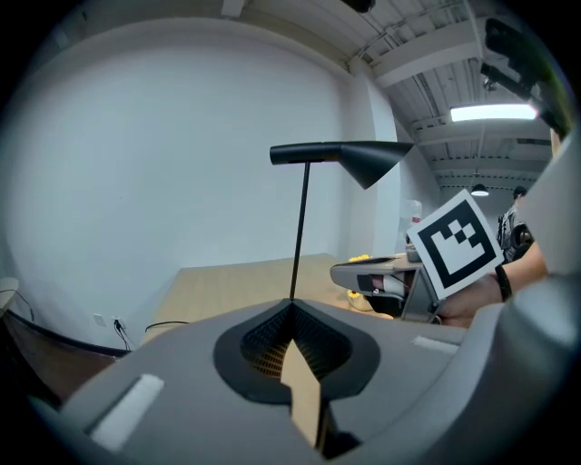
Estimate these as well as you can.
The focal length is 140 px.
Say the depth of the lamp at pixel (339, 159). 0.251 metres.
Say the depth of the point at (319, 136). 0.905 metres.
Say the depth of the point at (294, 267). 0.314 metres.
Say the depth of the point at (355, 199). 1.108 metres.
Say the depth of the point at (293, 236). 0.910 metres.
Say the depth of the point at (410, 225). 1.272 metres.
